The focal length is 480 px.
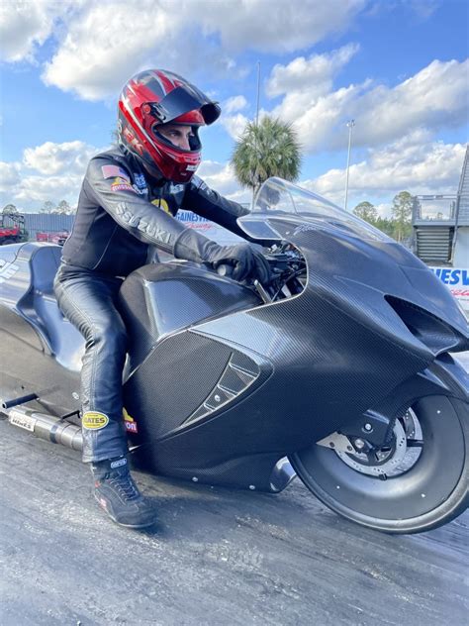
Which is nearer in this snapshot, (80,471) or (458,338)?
(458,338)

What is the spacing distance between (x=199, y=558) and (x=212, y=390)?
706 millimetres

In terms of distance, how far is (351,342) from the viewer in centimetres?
187

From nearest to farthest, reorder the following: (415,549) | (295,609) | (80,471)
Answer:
(295,609)
(415,549)
(80,471)

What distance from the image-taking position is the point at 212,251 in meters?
1.94

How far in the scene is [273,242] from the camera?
2.31 m

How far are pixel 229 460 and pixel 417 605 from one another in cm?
92

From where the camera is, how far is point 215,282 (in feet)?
7.14

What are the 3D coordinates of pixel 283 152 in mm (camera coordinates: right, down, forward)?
(2863, -9399, 28188)

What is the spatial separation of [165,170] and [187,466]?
1.47 meters

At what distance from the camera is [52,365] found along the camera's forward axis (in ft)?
8.93

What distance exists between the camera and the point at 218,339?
205cm

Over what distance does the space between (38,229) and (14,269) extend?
42.3m

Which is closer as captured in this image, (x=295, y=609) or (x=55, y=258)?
(x=295, y=609)

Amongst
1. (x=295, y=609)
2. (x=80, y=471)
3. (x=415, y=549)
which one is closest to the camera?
(x=295, y=609)

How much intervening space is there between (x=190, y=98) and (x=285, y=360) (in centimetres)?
136

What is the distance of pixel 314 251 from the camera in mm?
1953

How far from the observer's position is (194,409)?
7.09 ft

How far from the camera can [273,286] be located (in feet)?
7.03

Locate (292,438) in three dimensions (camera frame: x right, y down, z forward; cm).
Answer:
(25, 54, 207)

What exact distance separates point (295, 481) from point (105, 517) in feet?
3.46

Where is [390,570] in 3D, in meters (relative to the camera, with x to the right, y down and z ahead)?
(0.65, 1.07, 2.00)
